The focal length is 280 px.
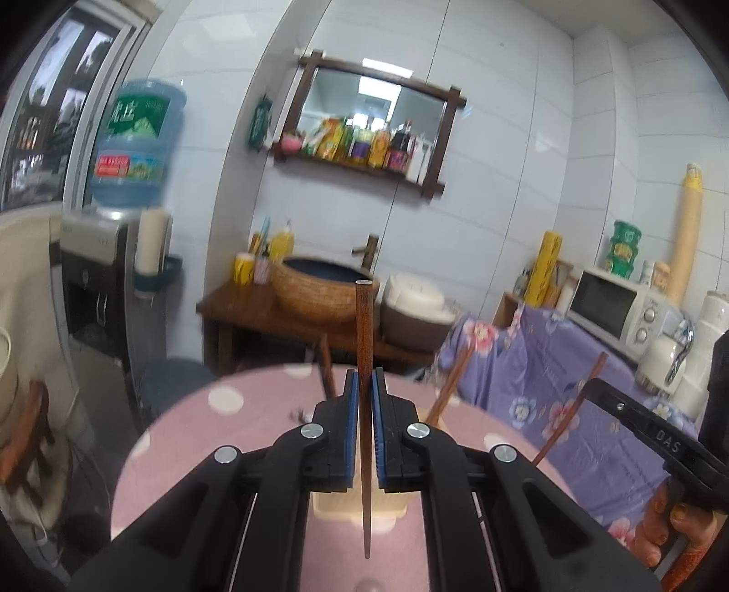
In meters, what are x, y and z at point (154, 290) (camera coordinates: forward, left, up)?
(0.613, 0.584, 0.041)

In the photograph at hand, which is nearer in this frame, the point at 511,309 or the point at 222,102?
the point at 222,102

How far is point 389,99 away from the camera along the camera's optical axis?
100.5 cm

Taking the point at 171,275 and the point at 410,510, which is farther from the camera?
the point at 171,275

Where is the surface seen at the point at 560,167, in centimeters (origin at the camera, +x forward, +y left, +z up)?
(112.1, -107.7, 75.9)

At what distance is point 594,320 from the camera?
81.5 centimetres

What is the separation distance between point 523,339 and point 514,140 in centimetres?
98.1

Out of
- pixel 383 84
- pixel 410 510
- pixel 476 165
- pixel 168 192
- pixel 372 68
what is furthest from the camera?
pixel 476 165

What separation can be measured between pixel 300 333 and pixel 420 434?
776 mm

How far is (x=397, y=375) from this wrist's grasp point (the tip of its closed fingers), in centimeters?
82.6

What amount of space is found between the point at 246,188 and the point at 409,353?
2.826 ft

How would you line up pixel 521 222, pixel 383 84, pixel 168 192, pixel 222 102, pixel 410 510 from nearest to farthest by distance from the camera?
pixel 410 510 < pixel 222 102 < pixel 168 192 < pixel 383 84 < pixel 521 222

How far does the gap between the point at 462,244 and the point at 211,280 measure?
1082mm

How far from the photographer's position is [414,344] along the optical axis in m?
0.850

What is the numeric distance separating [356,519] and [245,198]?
1.095m

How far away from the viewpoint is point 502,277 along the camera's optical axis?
1.313 m

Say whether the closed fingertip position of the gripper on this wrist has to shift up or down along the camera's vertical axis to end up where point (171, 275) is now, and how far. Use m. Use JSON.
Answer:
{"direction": "up", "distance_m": 0.124}

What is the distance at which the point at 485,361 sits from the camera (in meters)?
0.858

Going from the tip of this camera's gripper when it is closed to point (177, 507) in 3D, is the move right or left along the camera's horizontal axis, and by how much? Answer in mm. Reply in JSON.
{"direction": "left", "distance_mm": 43}

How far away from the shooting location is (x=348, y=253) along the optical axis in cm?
122.3

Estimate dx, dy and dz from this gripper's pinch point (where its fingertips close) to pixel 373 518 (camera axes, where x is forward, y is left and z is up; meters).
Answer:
(0.172, -0.012, -0.257)

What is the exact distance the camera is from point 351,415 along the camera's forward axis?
0.088 m

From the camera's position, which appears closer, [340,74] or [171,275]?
[171,275]

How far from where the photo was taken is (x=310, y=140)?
3.193 ft

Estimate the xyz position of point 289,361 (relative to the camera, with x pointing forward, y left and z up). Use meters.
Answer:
(1.093, 0.310, -0.229)

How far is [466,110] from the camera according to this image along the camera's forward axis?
102.3 cm

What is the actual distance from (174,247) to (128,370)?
1.434ft
